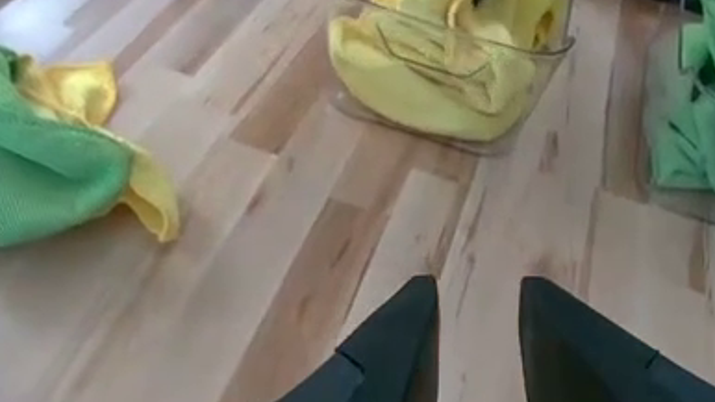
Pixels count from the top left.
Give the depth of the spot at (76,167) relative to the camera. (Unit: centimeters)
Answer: 33.4 cm.
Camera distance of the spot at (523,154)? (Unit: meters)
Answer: The camera is 0.451 m from the spot at (523,154).
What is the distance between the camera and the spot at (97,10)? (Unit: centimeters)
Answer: Looks like 50.3 cm.
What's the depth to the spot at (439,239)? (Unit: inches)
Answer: Close to 15.6 in.
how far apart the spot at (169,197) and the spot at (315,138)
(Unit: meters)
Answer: 0.116 m or so.
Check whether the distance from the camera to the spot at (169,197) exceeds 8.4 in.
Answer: yes
